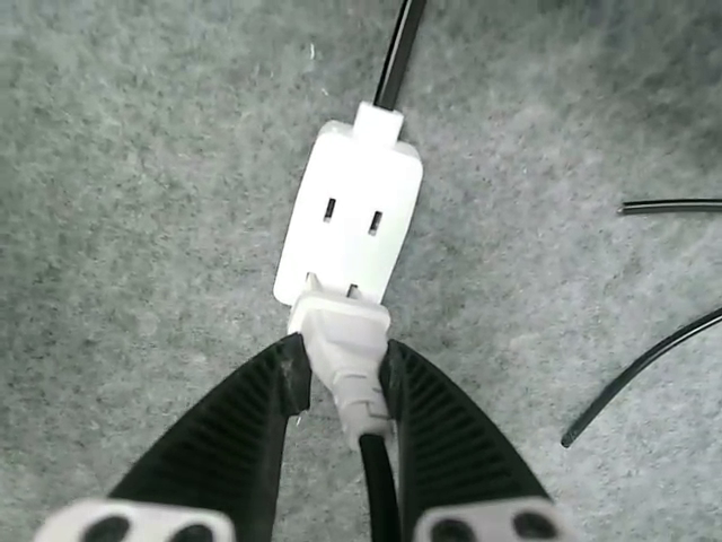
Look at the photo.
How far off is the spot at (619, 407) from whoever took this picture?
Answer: Approximately 17.0 cm.
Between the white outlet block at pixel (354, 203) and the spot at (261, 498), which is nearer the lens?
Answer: The spot at (261, 498).
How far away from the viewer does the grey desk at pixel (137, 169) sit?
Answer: Approximately 13.1 cm.
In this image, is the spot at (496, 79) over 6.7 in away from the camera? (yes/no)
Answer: No.
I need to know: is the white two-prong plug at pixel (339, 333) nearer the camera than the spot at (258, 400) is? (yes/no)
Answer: No.
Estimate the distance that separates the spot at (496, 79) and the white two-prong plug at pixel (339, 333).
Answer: Approximately 7.2 cm.
